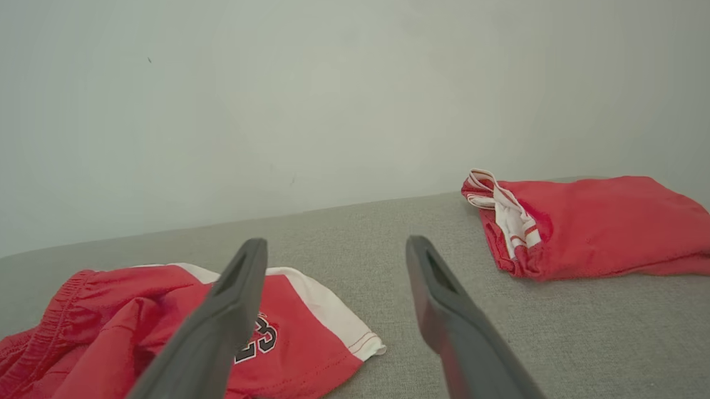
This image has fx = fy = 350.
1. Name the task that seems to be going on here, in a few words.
Folding or sorting clothes
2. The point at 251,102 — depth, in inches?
23.7 inches
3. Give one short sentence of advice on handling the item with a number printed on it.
Grip the fabric gently by its edge and smooth it out before folding.
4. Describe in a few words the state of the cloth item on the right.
Folded into a bundle
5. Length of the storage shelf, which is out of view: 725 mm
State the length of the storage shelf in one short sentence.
The storage shelf is 725 mm long.
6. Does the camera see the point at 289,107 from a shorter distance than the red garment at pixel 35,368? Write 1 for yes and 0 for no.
0
